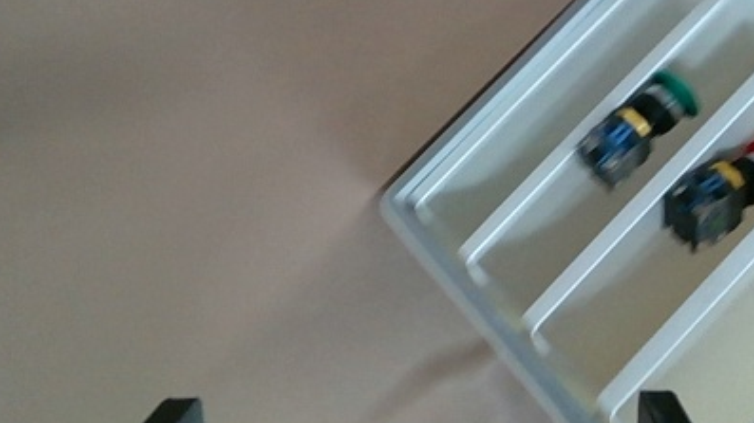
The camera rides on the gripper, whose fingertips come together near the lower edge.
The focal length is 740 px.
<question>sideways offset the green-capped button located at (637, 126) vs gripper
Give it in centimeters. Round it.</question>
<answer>11 cm to the right</answer>
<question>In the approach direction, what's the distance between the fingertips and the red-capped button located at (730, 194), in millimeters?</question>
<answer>251 mm</answer>
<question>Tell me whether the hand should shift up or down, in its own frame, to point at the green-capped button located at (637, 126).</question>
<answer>Up</answer>
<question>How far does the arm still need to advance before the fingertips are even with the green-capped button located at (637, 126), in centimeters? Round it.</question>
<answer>29 cm</answer>
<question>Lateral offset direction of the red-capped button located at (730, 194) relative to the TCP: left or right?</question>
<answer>Right</answer>
